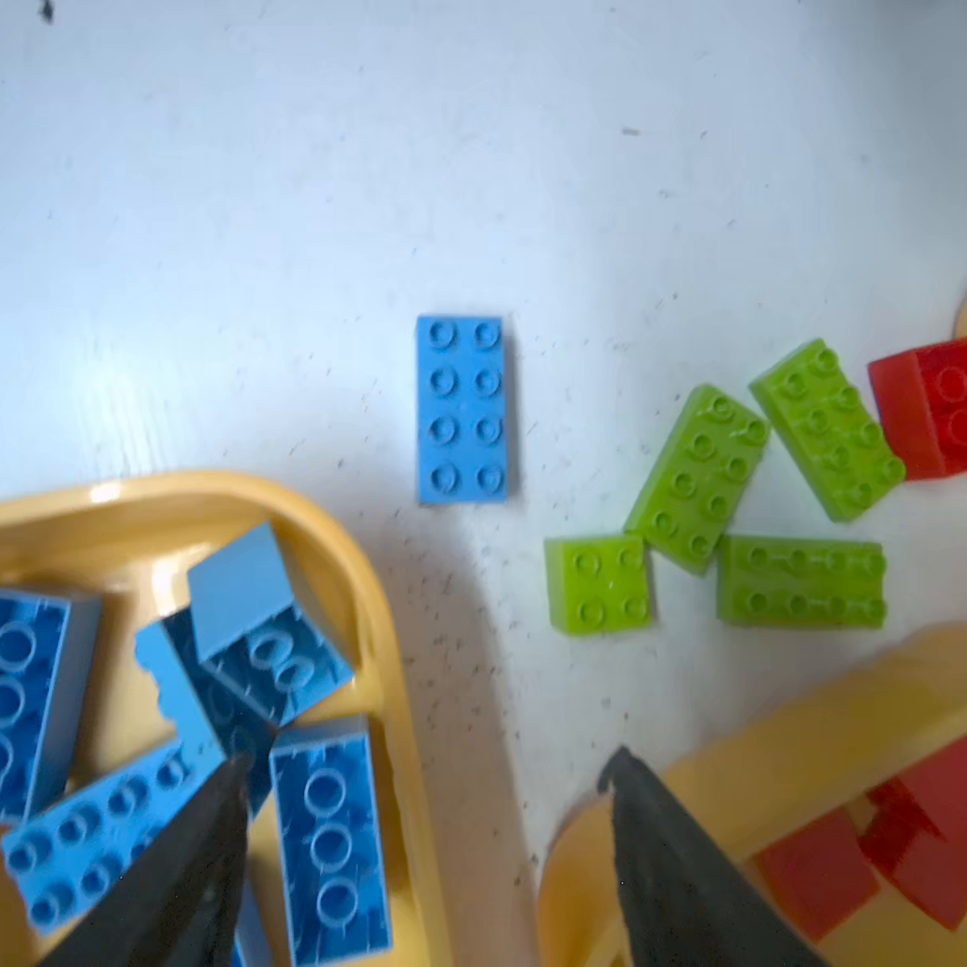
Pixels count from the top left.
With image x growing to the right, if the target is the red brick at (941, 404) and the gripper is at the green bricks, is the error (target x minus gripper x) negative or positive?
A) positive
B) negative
A) positive
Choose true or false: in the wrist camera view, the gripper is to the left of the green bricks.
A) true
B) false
A) true
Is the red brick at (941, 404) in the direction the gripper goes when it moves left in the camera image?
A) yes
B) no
B) no
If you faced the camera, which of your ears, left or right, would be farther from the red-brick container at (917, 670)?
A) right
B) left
A) right
